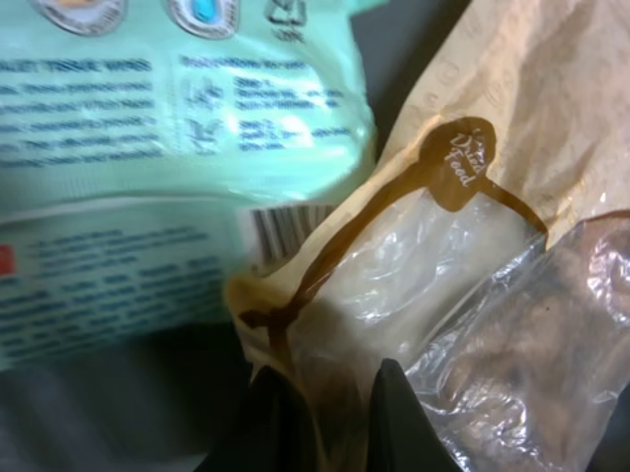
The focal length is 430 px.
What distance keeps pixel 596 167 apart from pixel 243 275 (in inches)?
5.06

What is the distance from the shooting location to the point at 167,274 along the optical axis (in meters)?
0.104

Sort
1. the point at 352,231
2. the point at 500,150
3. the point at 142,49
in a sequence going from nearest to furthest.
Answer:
the point at 142,49 < the point at 352,231 < the point at 500,150

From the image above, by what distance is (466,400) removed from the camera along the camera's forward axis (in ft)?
0.436

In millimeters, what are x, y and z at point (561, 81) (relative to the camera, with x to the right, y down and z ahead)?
(84, -52, 144)

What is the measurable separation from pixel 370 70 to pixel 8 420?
13.2 centimetres

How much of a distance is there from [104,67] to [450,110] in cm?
9.6

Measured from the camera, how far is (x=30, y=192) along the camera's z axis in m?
0.092

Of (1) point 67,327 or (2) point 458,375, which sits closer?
(1) point 67,327

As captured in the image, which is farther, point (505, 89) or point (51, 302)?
point (505, 89)

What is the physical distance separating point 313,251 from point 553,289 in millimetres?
91

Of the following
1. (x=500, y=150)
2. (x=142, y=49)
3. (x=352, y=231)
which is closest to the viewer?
(x=142, y=49)

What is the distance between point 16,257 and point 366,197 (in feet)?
0.278

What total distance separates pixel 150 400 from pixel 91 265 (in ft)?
0.126

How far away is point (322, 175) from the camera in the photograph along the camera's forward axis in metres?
0.117

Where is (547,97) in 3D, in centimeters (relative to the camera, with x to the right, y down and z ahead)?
(7.8, -4.7, 14.3)

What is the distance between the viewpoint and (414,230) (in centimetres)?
12.3

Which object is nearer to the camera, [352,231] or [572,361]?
[352,231]

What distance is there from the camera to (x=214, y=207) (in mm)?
106

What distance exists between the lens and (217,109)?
0.337ft

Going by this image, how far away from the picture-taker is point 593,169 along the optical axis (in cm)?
14.8

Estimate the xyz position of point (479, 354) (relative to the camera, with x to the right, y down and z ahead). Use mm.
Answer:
(52, 38, 135)

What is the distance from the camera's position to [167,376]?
11.0 centimetres
